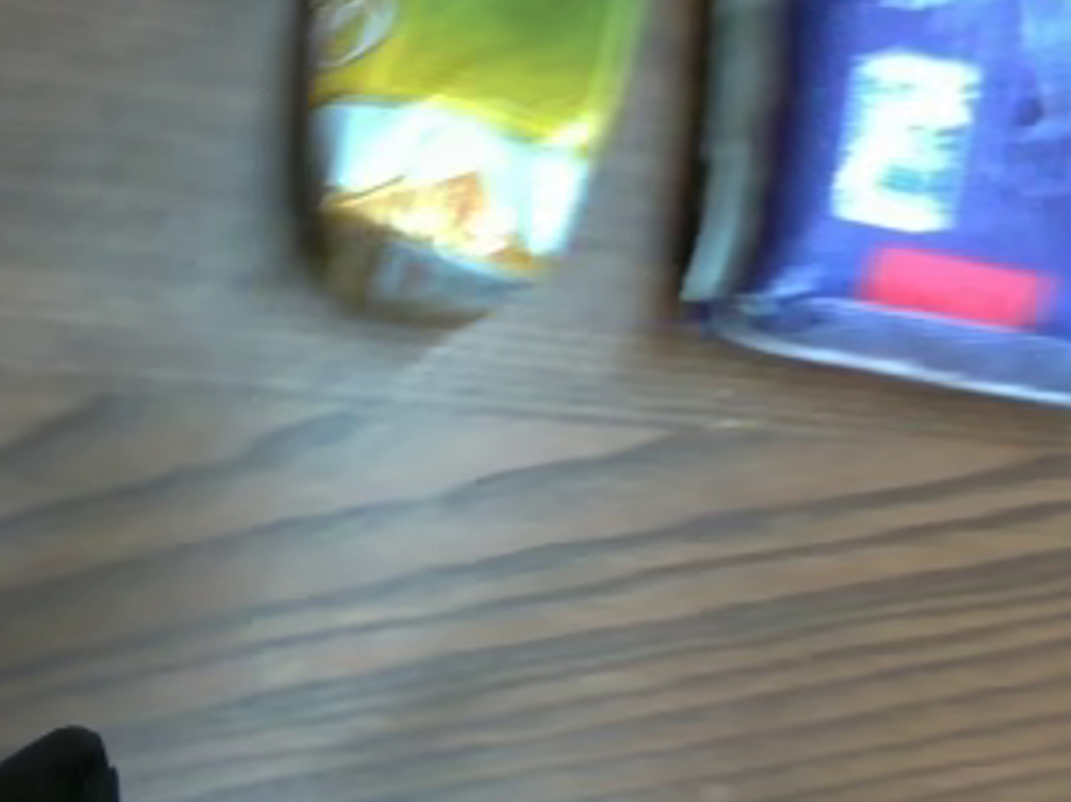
depth of the barcode at <911, 120> (cm)	21.6
grip width for the barcode at <911, 120> (cm)	2.4
